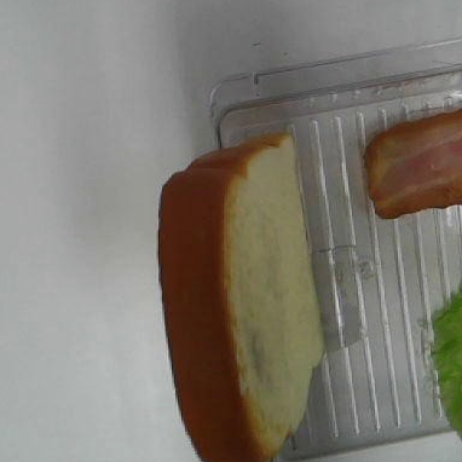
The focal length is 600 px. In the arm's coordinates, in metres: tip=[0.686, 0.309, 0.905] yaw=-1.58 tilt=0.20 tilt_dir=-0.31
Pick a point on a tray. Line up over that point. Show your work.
Tray: at (374, 452)
Where the gripper would land: (215, 344)
Gap right in the picture: about 0.093 m
Gap up in the picture: about -0.102 m
Picture right, in the arm's axes = (cos(yaw), sin(yaw)) = (cos(-1.58), sin(-1.58)) = (-0.009, -1.000)
Picture up, in the arm's axes = (-sin(yaw), cos(yaw)) = (1.000, -0.009)
Move = gap right * picture right + gap up * picture up = 0.093 * (-0.009, -1.000) + (-0.102) * (1.000, -0.009) = (-0.103, -0.092) m
Goal = tip + move = (0.686, 0.309) + (-0.103, -0.092) = (0.583, 0.217) m
Distance to move = sqrt((-0.103)^2 + (-0.092)^2) = 0.138 m
Lined up already (within 0.02 m)? 0.138 >= 0.02, so no
